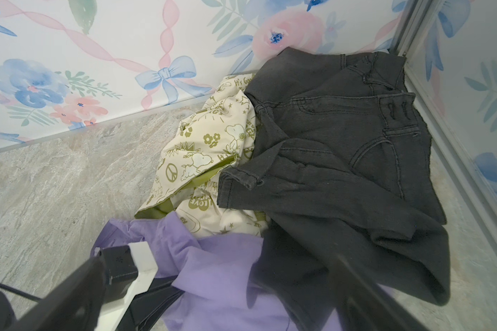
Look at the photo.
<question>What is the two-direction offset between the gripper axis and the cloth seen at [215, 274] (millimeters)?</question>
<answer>In the end effector's frame, pointing the fingers straight at the cloth seen at [215, 274] calls for a shift of 1 mm left and 170 mm down.</answer>
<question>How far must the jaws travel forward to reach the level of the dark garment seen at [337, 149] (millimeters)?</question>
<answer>Roughly 259 mm ahead of the tips.</answer>
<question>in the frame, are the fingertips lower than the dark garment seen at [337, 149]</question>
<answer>Yes.</answer>
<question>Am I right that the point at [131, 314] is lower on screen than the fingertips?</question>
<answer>Yes.</answer>
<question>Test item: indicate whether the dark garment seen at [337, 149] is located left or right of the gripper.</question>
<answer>Confirmed: right.</answer>
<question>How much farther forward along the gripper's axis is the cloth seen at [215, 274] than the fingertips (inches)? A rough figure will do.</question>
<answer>The cloth seen at [215, 274] is 4 in ahead.</answer>
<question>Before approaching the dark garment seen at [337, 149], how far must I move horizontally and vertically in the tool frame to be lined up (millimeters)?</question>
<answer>The gripper should go 189 mm right and 101 mm down.</answer>
